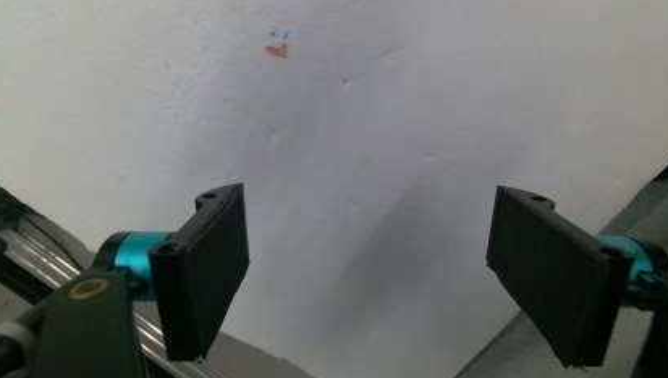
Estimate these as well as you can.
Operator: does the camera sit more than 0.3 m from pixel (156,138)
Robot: No.
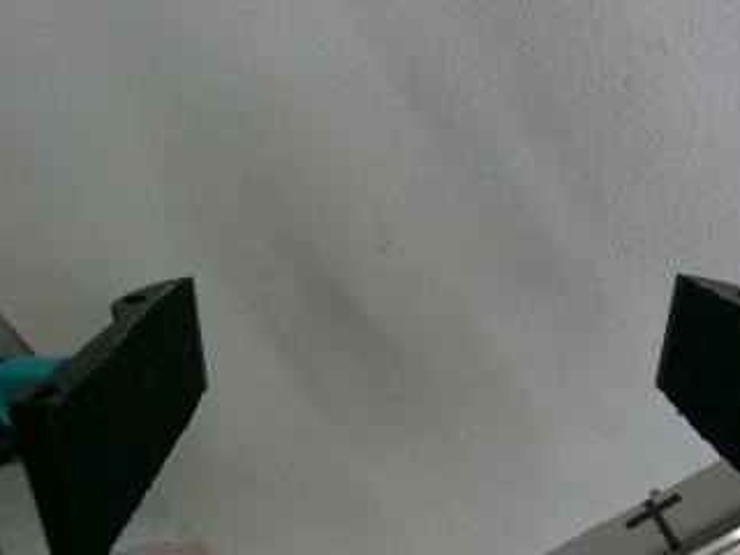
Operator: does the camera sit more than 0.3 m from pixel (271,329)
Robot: No.
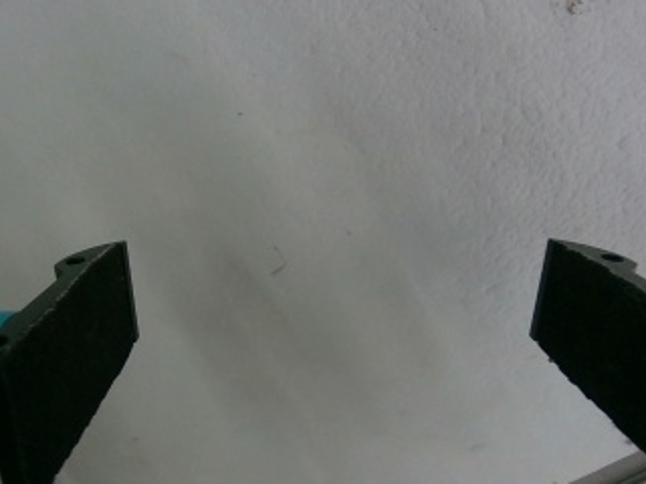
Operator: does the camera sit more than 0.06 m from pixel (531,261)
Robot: Yes.
